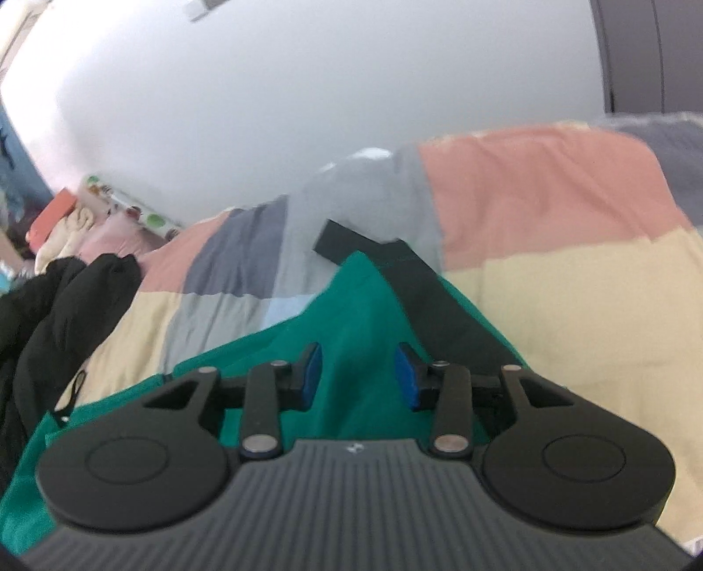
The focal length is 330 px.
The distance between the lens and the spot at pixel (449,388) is 82 mm.
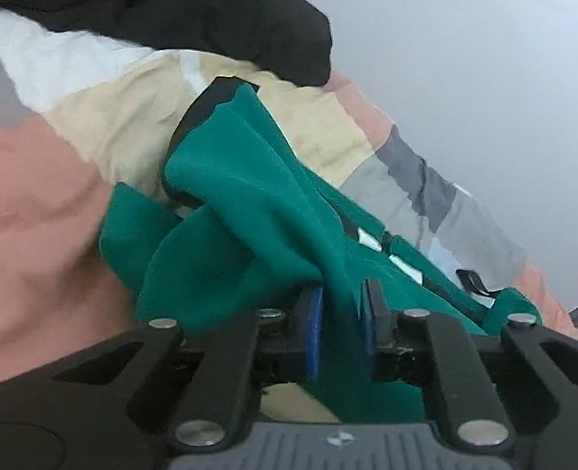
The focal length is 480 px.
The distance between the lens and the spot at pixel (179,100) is 480 mm.
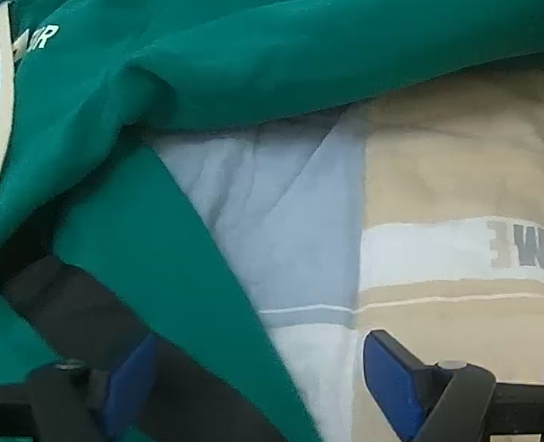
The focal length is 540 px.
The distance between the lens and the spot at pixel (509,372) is 151 mm.
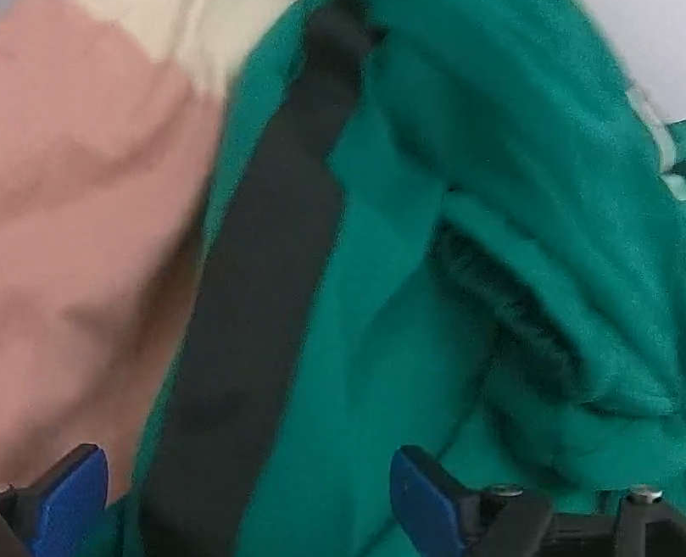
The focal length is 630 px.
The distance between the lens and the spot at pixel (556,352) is 262 mm.
